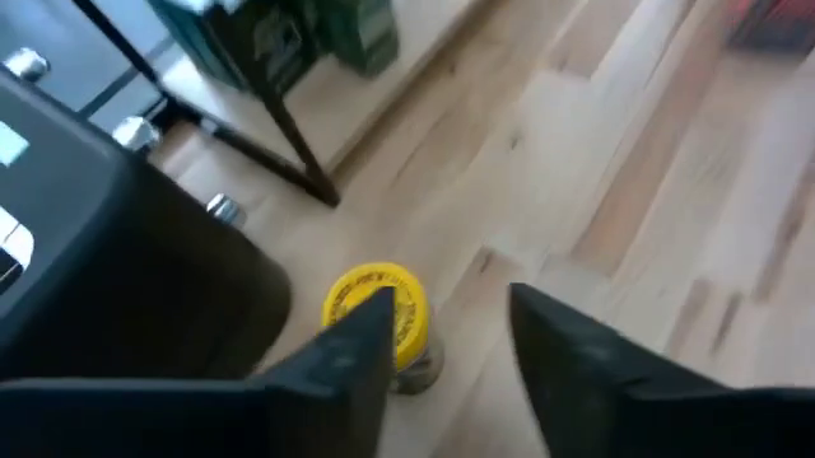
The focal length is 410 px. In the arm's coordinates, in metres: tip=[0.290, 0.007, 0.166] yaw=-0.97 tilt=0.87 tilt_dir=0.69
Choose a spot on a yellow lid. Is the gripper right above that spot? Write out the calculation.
Yellow lid: at (369, 277)
Going straight down, the gripper lands at: (456, 397)
Offset right in the picture ≈ -0.036 m
Offset up in the picture ≈ 0.037 m
Picture right, in the arm's axes = (cos(yaw), sin(yaw)) = (cos(-0.97), sin(-0.97)) = (0.565, -0.825)
Picture up, in the arm's axes = (-sin(yaw), cos(yaw)) = (0.825, 0.565)
Move = offset right × picture right + offset up × picture up = -0.036 × (0.565, -0.825) + 0.037 × (0.825, 0.565) = (0.010, 0.051) m
Goal = tip + move = (0.290, 0.007) + (0.010, 0.051) = (0.300, 0.058) m
Length of the move = √(0.010² + 0.051²) = 0.052 m
Lined up (within 0.02 m)? 0.052 ≥ 0.02, so no
